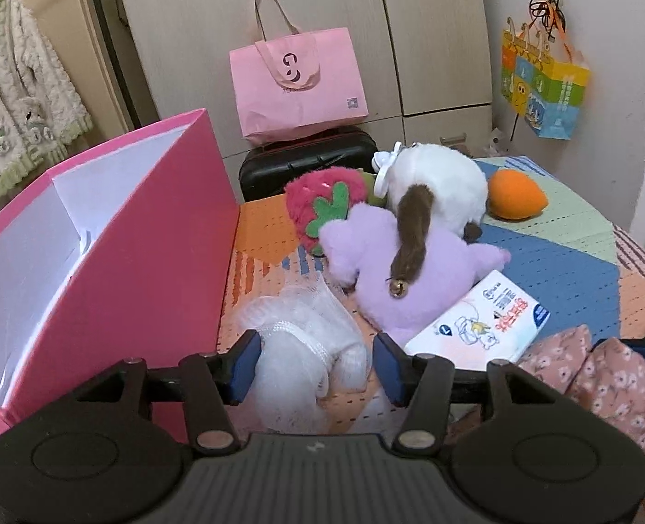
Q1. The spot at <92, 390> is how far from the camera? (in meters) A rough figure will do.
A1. 0.07 metres

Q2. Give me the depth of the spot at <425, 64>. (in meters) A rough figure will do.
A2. 0.88 metres

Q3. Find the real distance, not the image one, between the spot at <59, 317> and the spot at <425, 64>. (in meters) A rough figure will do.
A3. 1.08 metres

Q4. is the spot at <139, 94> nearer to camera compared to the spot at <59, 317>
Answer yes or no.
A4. No

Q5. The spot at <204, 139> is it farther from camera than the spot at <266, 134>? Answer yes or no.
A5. No

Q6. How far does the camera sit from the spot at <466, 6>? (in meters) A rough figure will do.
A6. 0.77 metres

